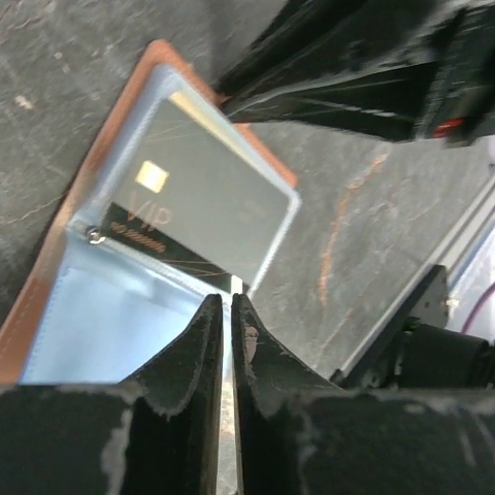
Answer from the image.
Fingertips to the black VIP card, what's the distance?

My estimate: 4.6 centimeters.

